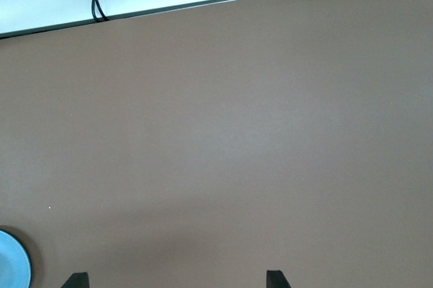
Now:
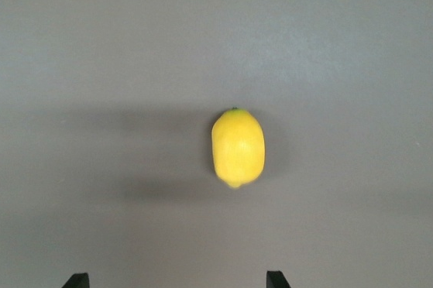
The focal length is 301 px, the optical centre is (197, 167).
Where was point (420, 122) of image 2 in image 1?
[299, 167]
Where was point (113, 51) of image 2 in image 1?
[129, 161]
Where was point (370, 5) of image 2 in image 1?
[255, 117]
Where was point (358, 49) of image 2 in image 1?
[256, 138]
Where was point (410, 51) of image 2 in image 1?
[281, 134]
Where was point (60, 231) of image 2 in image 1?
[106, 277]
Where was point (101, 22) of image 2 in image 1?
[121, 148]
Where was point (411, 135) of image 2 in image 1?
[297, 175]
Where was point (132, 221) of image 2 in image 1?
[152, 259]
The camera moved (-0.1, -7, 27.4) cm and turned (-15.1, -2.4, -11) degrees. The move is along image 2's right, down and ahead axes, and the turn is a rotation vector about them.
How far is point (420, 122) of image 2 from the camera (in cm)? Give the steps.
Match in image 1: (299, 167)
Lens distortion: small
Corrected for the turn = (299, 167) rotated by (15.1, 2.4, 11) degrees = (322, 108)
Parallax in x = 322 - 420 = -98 px
Pixels from centre = 322 - 197 = 125 px
Depth = (focal length * move right - pixels from centre * move ahead) / parallax = (301 * (-0.1) - 125 * 27.4) / (-98) = (-30.1 - 3425) / (-98) = -3455.1 / (-98) = 35.3 cm
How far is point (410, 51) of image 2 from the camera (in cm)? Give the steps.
Match in image 1: (281, 134)
Lens distortion: small
Corrected for the turn = (281, 134) rotated by (15.1, 2.4, 11) degrees = (313, 69)
Parallax in x = 313 - 410 = -97 px
Pixels from centre = 313 - 197 = 116 px
Depth = (focal length * move right - pixels from centre * move ahead) / parallax = (301 * (-0.1) - 116 * 27.4) / (-97) = (-30.1 - 3178.4) / (-97) = -3208.5 / (-97) = 33.1 cm
